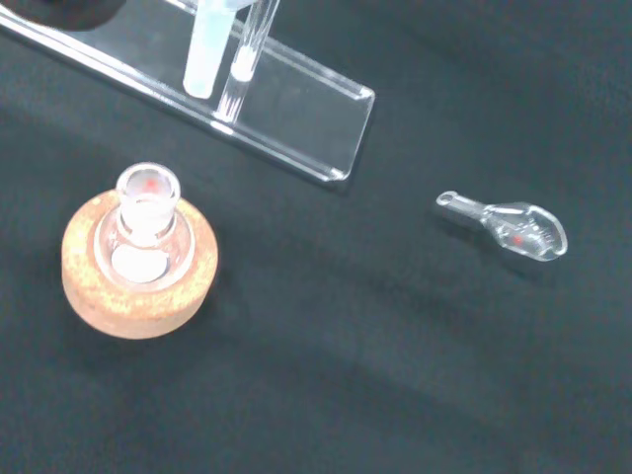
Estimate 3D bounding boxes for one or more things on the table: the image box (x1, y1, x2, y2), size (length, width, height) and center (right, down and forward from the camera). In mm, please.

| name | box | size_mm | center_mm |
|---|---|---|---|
| small glass pear-shaped flask | [94, 163, 196, 291] | [48, 38, 83] | [-88, 4, 310] |

